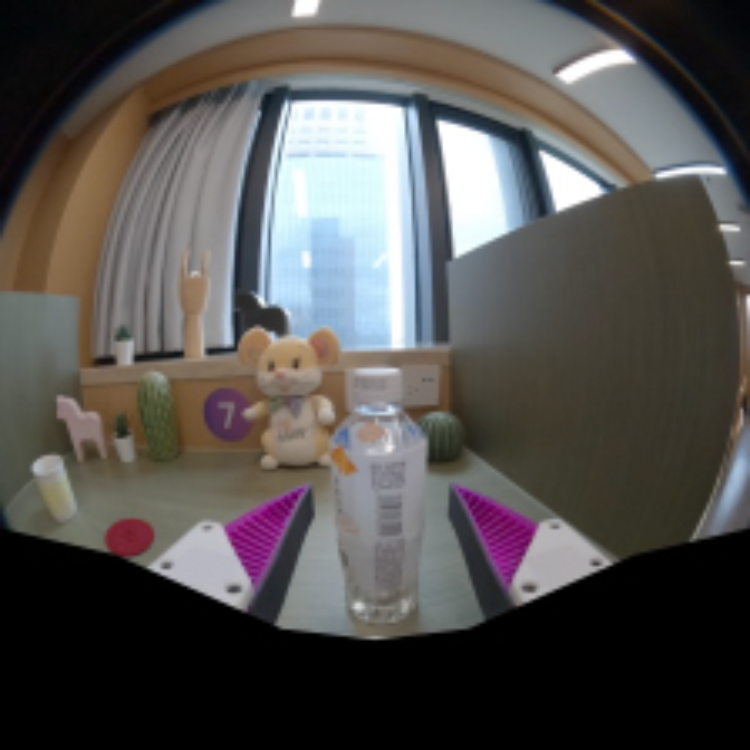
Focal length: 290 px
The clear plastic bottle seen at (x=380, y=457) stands 21 cm high.
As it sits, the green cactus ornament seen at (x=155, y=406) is 17 cm tall.
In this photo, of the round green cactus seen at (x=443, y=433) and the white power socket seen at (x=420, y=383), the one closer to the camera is the round green cactus.
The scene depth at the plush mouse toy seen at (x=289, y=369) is 49 cm.
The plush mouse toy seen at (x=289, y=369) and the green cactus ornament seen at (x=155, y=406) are 30 cm apart.
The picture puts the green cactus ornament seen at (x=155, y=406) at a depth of 46 cm.
